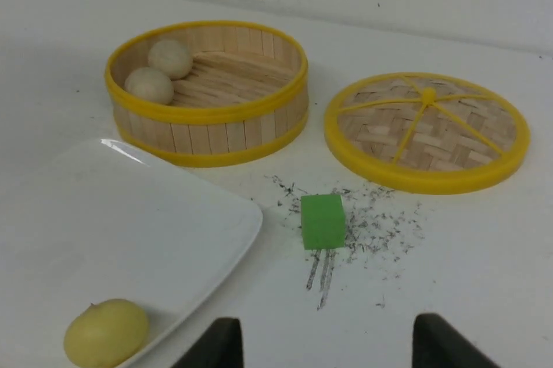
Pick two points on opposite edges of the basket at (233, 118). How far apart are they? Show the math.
True size ≈ 20.4 cm
Edges: (110, 95), (307, 92)
Size in pixels = √((307 - 110)² + (95 - 92)²) = 197 px
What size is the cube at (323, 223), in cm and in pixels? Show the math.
True size ≈ 4.6 cm
Edges: (322, 195), (324, 248)
Size in pixels = √((324 - 322)² + (248 - 195)²) = 53 px
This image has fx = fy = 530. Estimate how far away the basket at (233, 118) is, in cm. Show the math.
Distance = focal length · true size / size in pixels = 530 · 20.4 / 197 = 54.9 cm
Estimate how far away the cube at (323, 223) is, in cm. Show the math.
Distance = focal length · true size / size in pixels = 530 · 4.6 / 53 = 46.0 cm
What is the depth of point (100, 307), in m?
0.351
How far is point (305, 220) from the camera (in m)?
0.441
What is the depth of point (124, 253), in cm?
44.5
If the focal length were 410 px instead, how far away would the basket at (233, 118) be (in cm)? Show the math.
Distance = focal length · true size / size in pixels = 410 · 20.4 / 197 = 42.5 cm
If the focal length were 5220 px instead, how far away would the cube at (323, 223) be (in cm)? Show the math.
Distance = focal length · true size / size in pixels = 5220 · 4.6 / 53 = 453.1 cm
